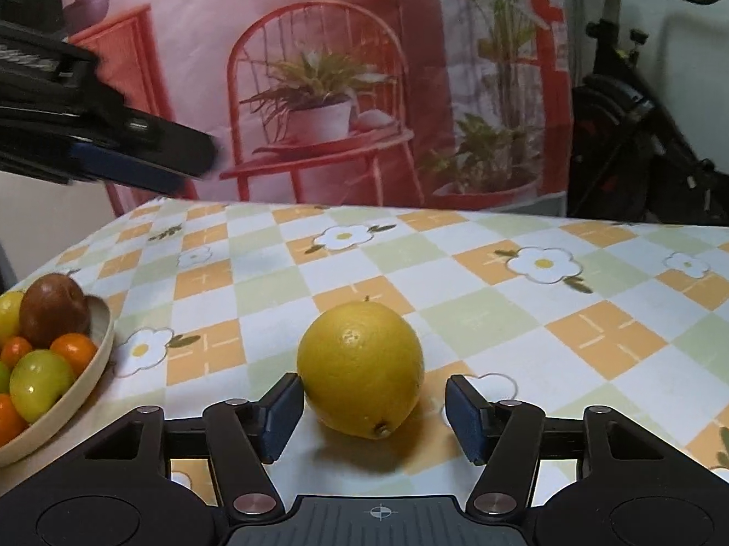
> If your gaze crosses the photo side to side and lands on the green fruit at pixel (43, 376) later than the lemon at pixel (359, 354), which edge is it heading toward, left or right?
left
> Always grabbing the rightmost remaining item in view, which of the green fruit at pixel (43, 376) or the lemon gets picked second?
the green fruit
